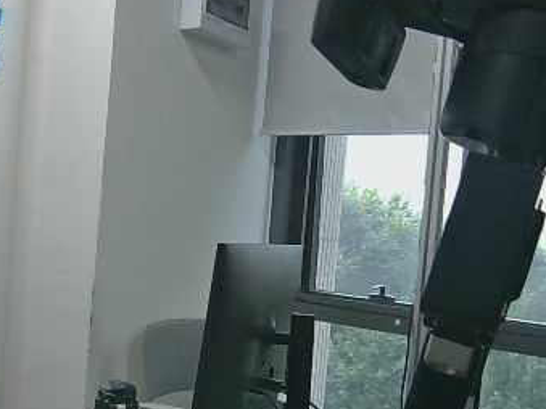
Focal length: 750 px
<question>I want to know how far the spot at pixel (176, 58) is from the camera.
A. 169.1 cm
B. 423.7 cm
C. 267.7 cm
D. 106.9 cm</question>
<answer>C</answer>
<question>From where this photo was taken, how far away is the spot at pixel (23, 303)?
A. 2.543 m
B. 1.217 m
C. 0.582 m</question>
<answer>A</answer>
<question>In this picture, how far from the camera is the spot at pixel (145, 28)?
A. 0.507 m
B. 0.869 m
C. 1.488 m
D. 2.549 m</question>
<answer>D</answer>
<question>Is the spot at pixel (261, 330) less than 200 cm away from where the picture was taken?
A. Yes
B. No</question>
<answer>A</answer>
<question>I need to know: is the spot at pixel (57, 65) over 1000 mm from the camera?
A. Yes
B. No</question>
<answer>A</answer>
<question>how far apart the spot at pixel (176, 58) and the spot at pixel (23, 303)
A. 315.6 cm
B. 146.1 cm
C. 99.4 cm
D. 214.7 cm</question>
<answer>C</answer>
